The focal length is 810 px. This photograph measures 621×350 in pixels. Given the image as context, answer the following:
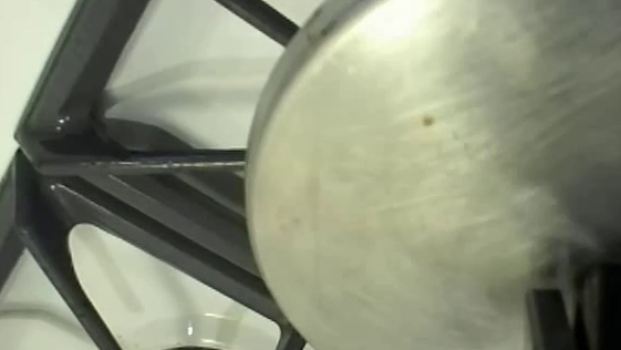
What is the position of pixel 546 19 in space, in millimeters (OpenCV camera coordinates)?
(38, -25, 128)

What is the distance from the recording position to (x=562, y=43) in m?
0.13

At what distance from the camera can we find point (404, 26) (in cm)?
13.5

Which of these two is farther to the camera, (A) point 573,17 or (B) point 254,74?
(B) point 254,74

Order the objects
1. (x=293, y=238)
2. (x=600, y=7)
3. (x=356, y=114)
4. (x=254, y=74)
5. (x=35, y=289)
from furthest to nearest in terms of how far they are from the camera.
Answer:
(x=35, y=289) > (x=254, y=74) > (x=293, y=238) > (x=356, y=114) > (x=600, y=7)

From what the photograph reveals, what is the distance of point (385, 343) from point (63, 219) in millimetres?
211

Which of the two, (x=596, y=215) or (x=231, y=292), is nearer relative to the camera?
(x=596, y=215)

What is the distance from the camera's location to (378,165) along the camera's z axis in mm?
153

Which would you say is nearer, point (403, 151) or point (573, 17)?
point (573, 17)

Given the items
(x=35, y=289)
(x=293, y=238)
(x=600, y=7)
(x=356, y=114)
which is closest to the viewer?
(x=600, y=7)

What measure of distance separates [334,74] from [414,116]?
0.051ft

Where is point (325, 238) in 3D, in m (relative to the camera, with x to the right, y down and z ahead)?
(0.003, 0.013, 0.167)

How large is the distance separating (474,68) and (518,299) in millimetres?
56

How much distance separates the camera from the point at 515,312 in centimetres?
16.9

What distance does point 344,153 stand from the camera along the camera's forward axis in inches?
6.03

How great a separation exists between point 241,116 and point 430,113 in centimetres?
20.5

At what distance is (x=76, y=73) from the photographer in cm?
32.6

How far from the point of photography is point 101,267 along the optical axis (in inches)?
15.88

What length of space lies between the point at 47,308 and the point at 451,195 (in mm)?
302

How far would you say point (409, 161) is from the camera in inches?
5.95

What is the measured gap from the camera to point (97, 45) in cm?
31.9

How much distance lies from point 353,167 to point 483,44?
3.6 cm

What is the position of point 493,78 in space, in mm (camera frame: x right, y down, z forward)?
(31, -17, 137)
